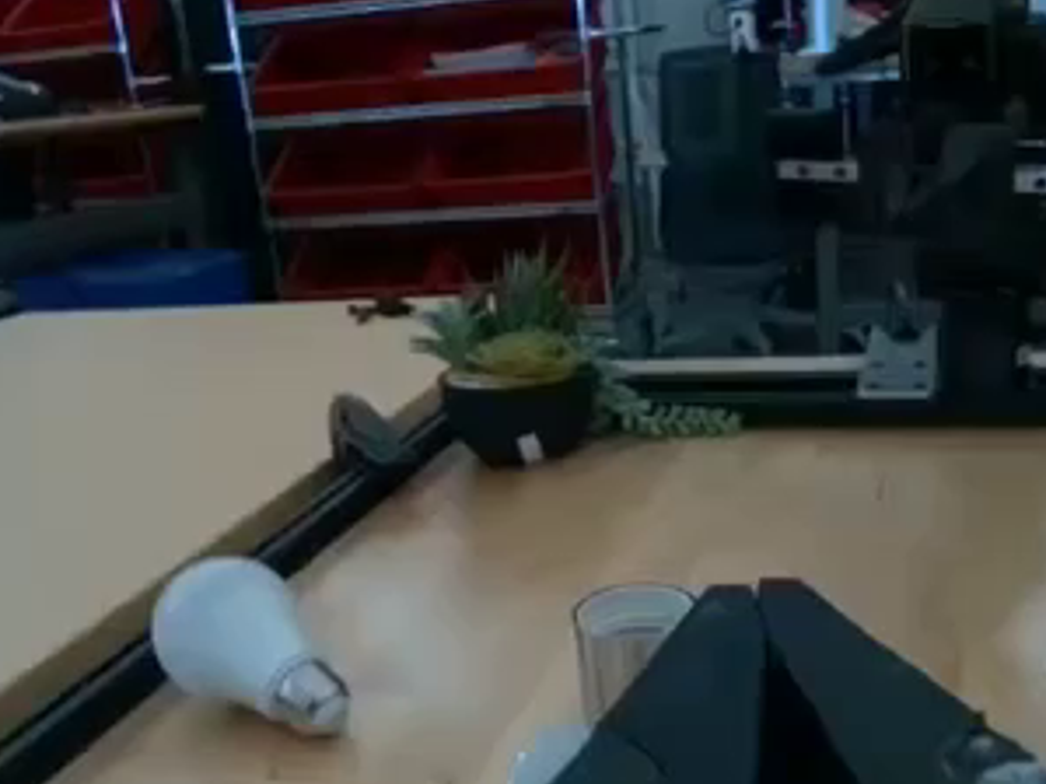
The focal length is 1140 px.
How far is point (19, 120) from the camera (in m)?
3.529
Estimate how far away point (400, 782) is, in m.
0.414
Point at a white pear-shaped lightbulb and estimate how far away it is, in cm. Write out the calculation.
Position in the image: (232, 642)
Opposite edges: (159, 605), (325, 662)
Size in pixels = sqrt((325 - 159)^2 + (662 - 605)^2) = 176 px
True size: about 7.3 cm
Distance = focal length * true size / size in pixels = 1140 * 7.3 / 176 = 47.3 cm
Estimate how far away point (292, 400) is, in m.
0.915
